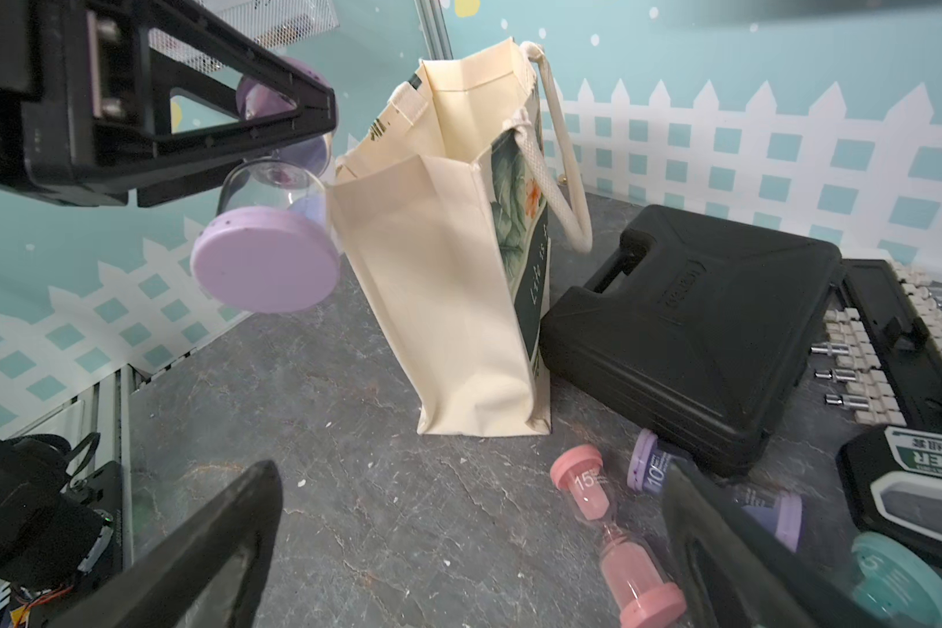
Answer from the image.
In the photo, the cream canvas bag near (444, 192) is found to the left of the gripper.
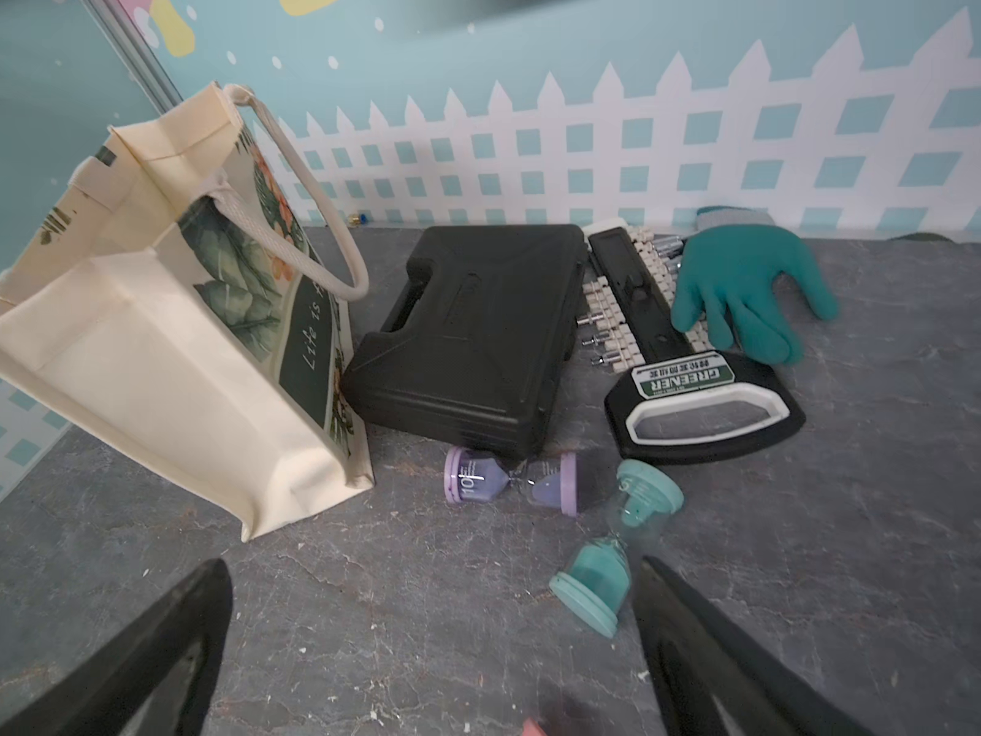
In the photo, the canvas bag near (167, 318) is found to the left of the gripper.
